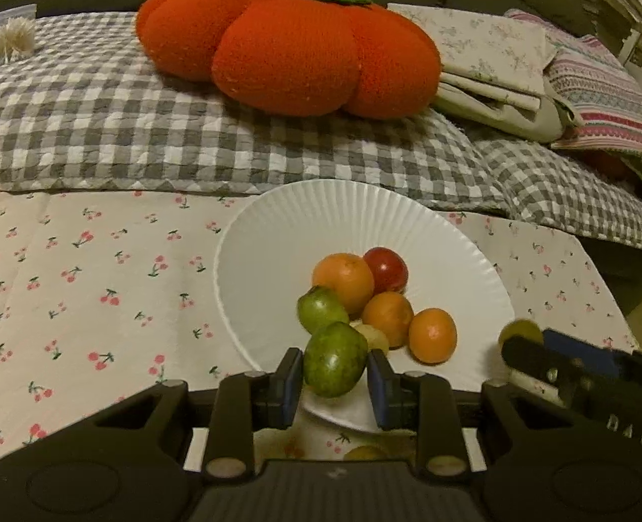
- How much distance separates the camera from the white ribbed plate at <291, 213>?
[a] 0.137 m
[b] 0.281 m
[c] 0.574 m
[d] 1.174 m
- [b] 0.281 m
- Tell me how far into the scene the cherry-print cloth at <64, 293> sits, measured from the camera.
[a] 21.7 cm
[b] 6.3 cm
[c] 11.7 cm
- [a] 21.7 cm
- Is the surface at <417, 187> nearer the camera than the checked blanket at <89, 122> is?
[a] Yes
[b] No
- [b] No
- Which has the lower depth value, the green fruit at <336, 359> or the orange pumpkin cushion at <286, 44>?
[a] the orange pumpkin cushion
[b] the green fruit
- [b] the green fruit
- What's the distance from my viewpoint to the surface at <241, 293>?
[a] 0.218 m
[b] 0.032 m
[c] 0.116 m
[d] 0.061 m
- [a] 0.218 m
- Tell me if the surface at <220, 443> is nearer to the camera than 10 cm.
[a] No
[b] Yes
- [b] Yes
